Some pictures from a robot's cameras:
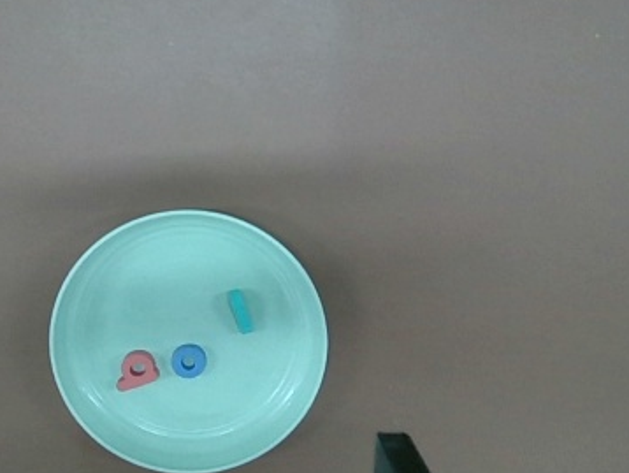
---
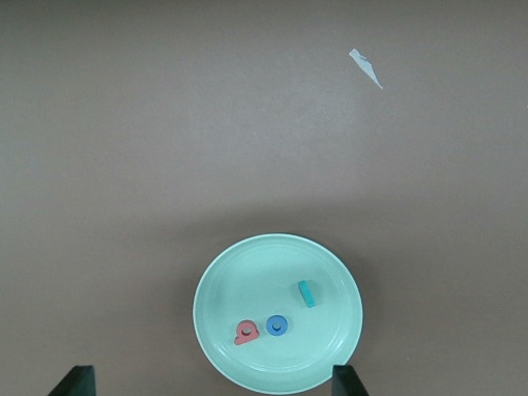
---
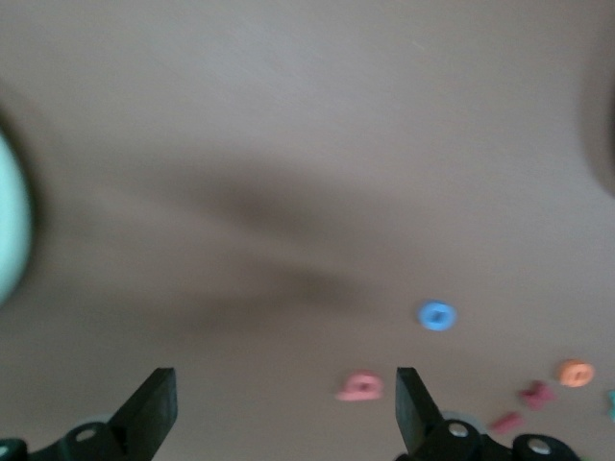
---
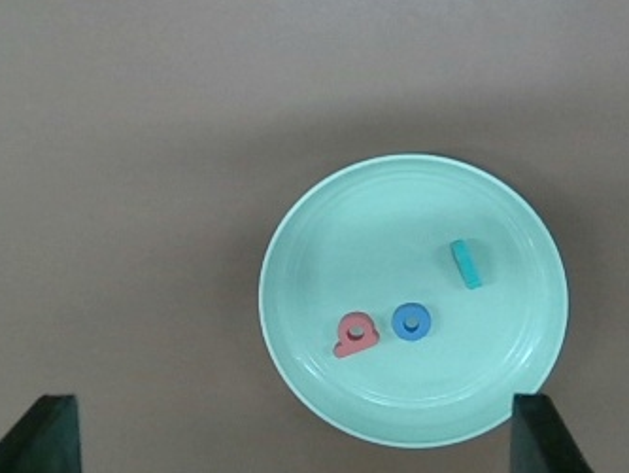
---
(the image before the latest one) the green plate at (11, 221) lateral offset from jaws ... 18.5 centimeters to the left
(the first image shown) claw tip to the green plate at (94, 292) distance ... 34.2 centimeters
